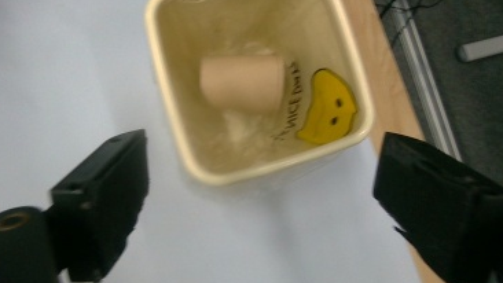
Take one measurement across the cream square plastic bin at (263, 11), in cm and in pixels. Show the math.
Actual size ≈ 15.8 cm
Edges: (162, 97), (353, 40)
Size in pixels = √((353 − 162)² + (97 − 40)²) = 199 px
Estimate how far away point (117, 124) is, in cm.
34.6
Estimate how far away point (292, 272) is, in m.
0.363
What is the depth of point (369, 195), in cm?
39.1
